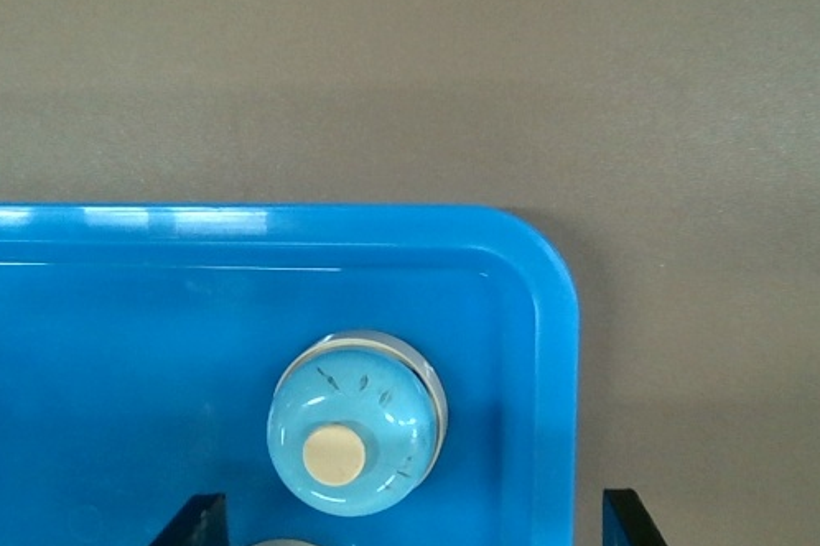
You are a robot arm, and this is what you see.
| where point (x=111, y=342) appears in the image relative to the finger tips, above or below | above |
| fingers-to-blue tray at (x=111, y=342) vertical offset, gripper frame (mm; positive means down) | -21 |
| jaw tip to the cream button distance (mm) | 45 |
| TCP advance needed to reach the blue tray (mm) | 90 |
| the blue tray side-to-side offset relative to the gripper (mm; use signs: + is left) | 125 |
